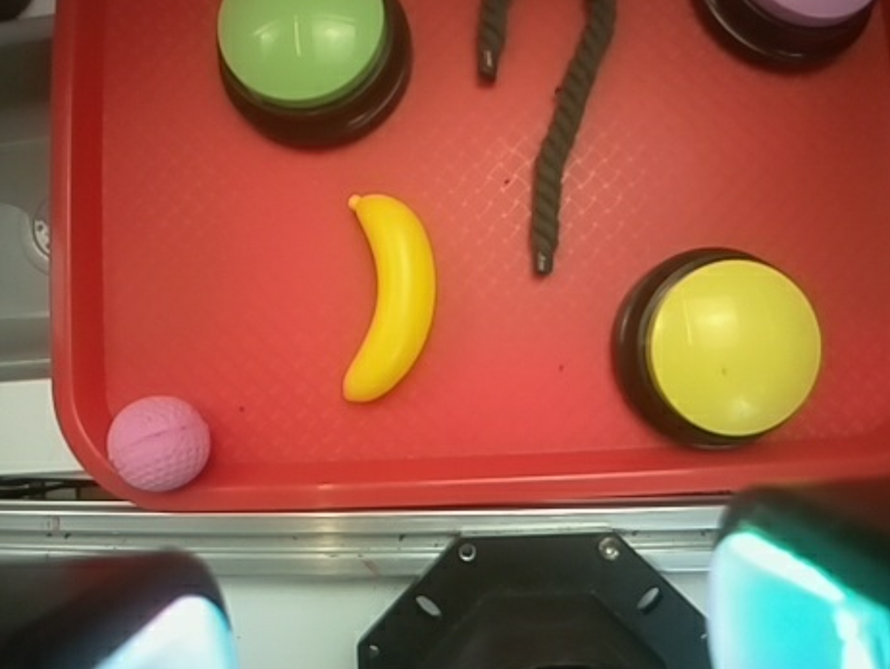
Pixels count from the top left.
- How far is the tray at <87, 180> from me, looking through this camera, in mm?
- 275 millimetres
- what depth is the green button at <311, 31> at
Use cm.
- 25.1 centimetres
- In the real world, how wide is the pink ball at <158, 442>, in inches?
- 1.6 inches
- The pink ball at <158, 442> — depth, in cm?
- 25.2 centimetres
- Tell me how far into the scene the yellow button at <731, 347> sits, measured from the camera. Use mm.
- 249 millimetres
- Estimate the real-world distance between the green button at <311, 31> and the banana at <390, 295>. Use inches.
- 4.4 inches
